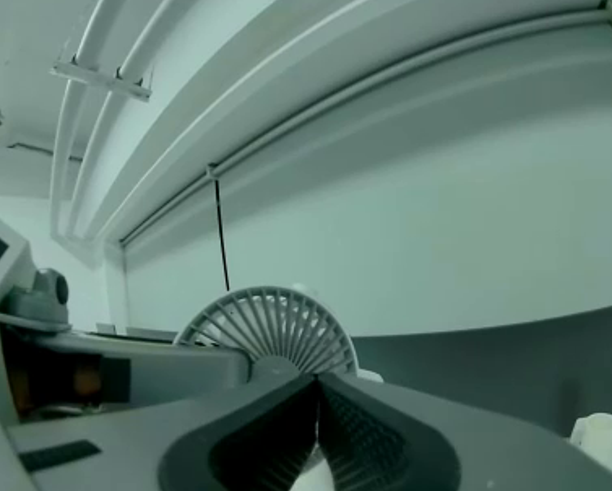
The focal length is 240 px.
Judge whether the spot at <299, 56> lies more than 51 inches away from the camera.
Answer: no
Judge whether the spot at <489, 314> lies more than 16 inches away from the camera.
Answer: yes
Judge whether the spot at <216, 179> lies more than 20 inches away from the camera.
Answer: yes
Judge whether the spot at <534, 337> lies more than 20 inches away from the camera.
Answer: no
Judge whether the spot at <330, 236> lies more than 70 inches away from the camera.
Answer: no
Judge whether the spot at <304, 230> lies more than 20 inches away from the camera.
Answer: yes
